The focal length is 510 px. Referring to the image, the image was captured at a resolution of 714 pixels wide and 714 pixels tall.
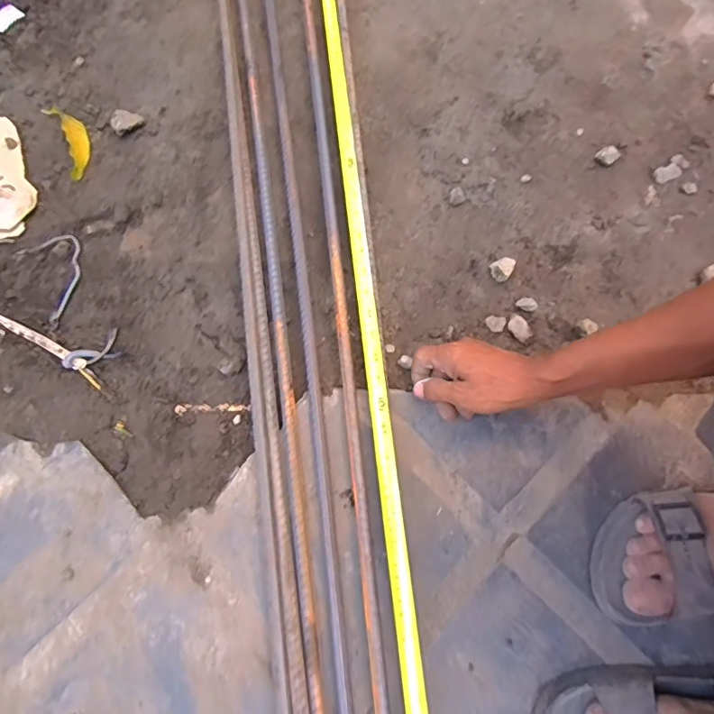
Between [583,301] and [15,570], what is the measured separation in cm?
66.0

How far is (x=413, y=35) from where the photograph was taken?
0.72 metres

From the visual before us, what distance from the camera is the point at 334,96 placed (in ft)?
2.13

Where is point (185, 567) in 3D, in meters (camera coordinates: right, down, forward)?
(-0.164, 0.201, 0.482)

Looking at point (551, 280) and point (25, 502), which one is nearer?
point (25, 502)

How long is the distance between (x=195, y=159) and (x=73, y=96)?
19.3 centimetres

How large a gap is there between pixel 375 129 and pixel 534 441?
1.451 ft

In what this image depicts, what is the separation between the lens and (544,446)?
520 millimetres

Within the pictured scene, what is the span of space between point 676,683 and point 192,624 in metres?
0.43

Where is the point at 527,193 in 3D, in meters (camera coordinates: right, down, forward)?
(0.225, -0.215, 0.664)

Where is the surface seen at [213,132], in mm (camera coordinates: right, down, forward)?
(-188, -294, 661)

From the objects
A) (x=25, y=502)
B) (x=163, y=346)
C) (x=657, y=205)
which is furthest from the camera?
(x=657, y=205)

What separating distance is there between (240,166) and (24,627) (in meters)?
0.53

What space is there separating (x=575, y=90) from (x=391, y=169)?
0.948 feet

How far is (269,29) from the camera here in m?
0.70

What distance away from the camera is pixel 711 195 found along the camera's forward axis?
647 mm

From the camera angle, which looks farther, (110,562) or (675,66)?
(675,66)

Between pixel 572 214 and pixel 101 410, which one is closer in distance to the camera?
pixel 101 410

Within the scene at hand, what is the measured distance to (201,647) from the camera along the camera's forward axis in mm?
466

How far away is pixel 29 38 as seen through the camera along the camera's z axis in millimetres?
699

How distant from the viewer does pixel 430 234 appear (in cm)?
62.7

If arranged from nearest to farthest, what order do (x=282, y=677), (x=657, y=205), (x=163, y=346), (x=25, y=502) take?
(x=282, y=677) → (x=25, y=502) → (x=163, y=346) → (x=657, y=205)

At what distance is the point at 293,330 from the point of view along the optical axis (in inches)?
22.84
